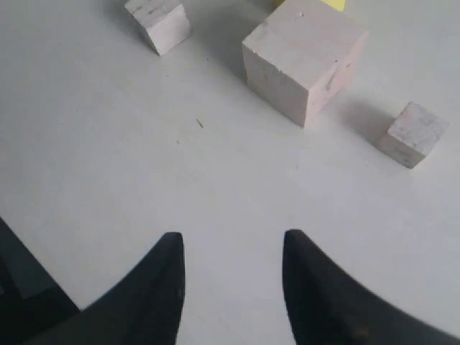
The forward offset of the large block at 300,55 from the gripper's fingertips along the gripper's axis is 0.22 metres.
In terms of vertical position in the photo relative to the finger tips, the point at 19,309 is further down.
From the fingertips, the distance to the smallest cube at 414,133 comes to 0.26 metres.
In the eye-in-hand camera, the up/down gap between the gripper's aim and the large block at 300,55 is 0.05 metres up.
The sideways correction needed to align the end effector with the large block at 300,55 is 0.06 metres to the right.
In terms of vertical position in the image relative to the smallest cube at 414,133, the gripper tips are further down.
